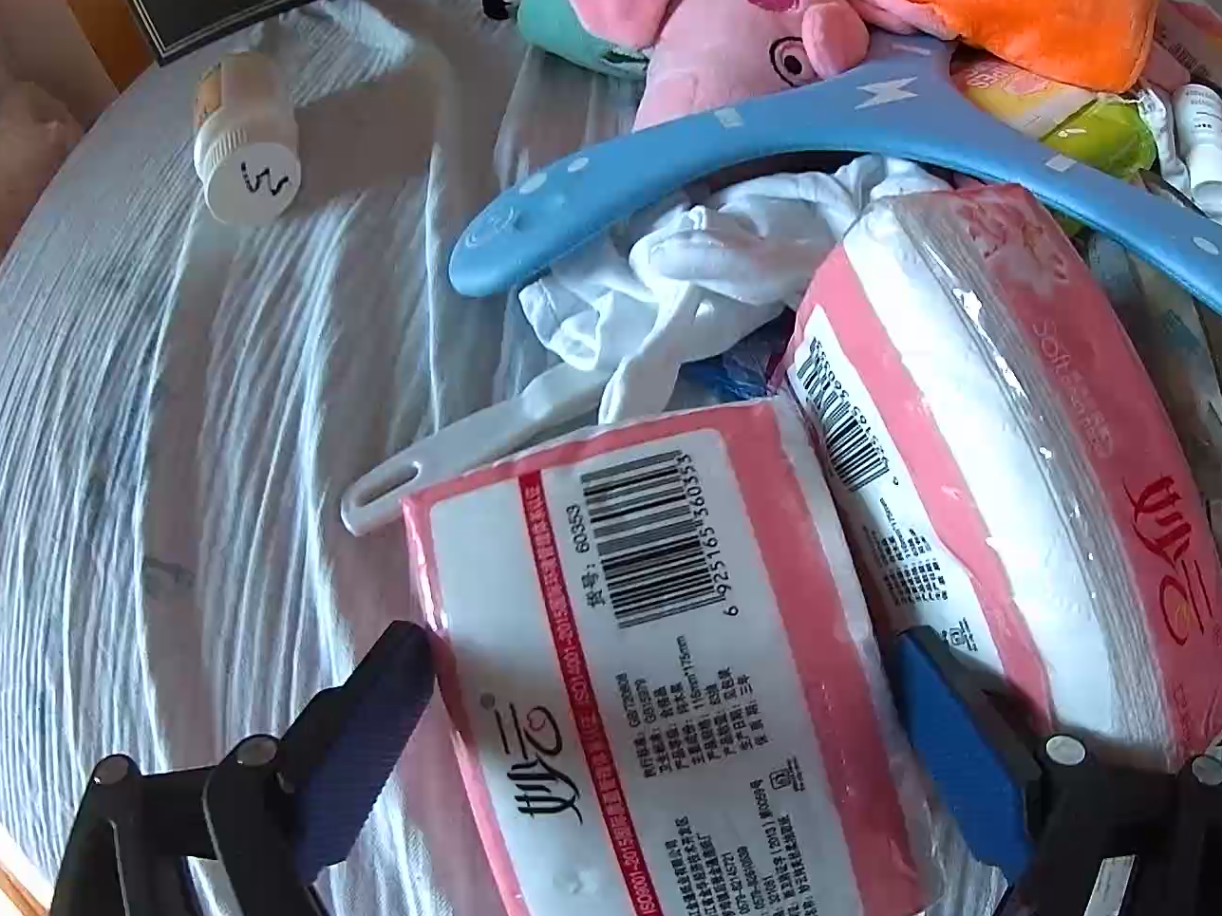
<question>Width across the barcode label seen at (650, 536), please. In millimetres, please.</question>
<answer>about 20 mm</answer>
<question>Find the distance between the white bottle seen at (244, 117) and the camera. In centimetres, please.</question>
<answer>about 15.8 cm</answer>
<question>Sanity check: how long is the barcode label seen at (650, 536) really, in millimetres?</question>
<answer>about 29 mm</answer>
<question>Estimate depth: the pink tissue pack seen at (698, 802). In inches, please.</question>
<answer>about 3.5 in</answer>
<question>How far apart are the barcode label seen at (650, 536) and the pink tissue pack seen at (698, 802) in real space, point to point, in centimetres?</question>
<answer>about 4.9 cm</answer>
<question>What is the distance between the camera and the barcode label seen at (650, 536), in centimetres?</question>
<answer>about 10.4 cm</answer>
